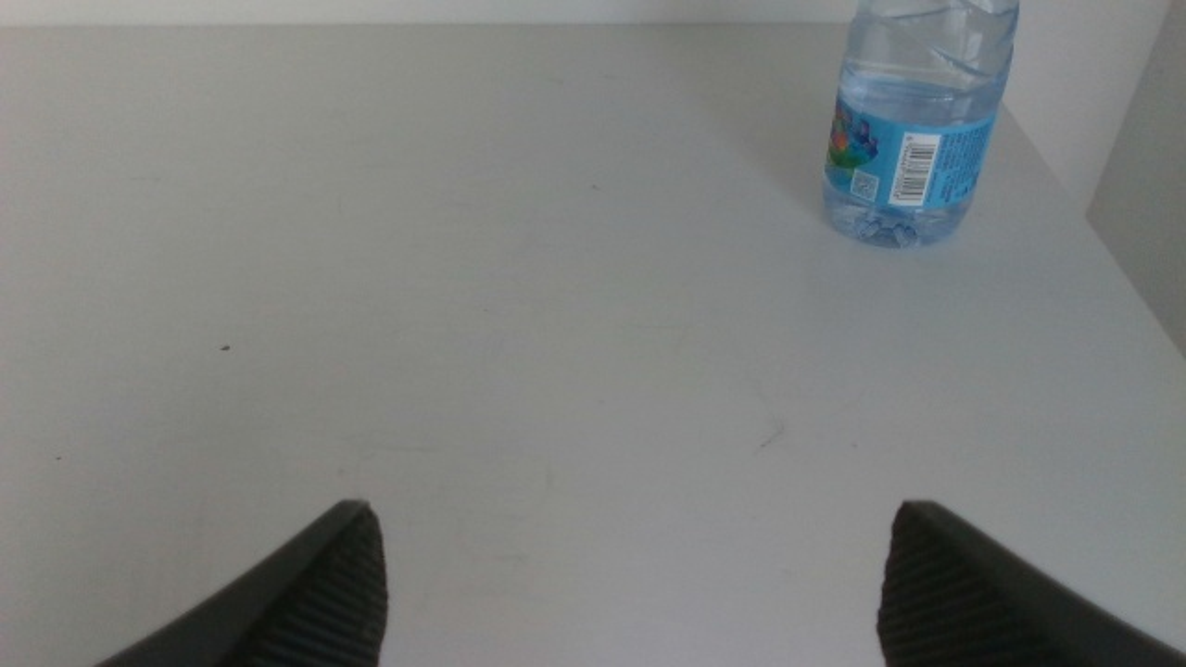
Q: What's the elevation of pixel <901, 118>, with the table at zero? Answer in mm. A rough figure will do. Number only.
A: 64
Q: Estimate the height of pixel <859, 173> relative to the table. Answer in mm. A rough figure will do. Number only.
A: 36
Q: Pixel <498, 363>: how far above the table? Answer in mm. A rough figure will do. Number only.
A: 0
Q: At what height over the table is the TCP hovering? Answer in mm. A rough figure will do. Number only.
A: 120
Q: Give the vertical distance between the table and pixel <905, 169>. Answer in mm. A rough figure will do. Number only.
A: 44
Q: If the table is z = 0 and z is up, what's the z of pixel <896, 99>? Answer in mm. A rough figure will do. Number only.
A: 72
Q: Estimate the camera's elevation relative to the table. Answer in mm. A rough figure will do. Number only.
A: 222
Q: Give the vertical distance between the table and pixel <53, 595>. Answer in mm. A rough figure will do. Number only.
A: 0
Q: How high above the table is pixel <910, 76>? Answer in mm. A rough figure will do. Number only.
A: 82
